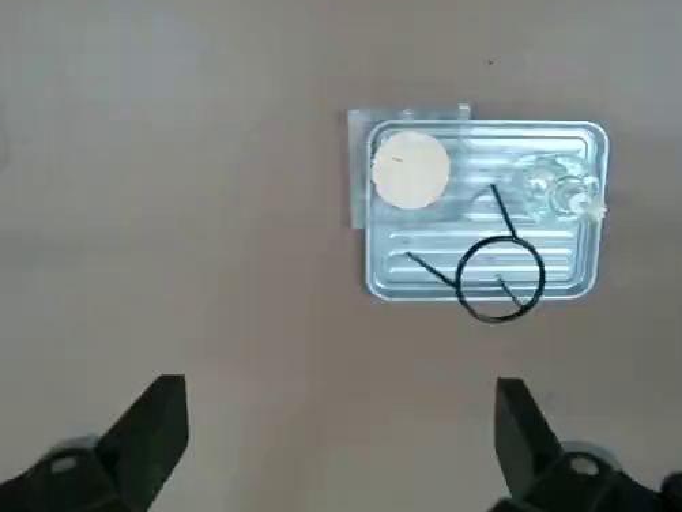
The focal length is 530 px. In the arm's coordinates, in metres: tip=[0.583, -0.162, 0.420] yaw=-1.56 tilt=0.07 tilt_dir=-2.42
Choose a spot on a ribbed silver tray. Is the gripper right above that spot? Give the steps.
Ribbed silver tray: pixel (483, 149)
Where the gripper would land: (352, 190)
Error right in the picture ≈ 0.141 m
Error up in the picture ≈ 0.042 m
Picture right, in the arm's axes = (cos(yaw), sin(yaw)) = (cos(-1.56), sin(-1.56)) = (0.011, -1.000)
Picture up, in the arm's axes = (-sin(yaw), cos(yaw)) = (1.000, 0.011)
Move = error right × picture right + error up × picture up = 0.141 × (0.011, -1.000) + 0.042 × (1.000, 0.011) = (0.044, -0.141) m
New position = tip + move = (0.583, -0.162) + (0.044, -0.141) = (0.627, -0.303) m
Distance to move = √(0.044² + (-0.141)²) = 0.148 m
Lined up (within 0.02 m)? 0.148 ≥ 0.02, so no
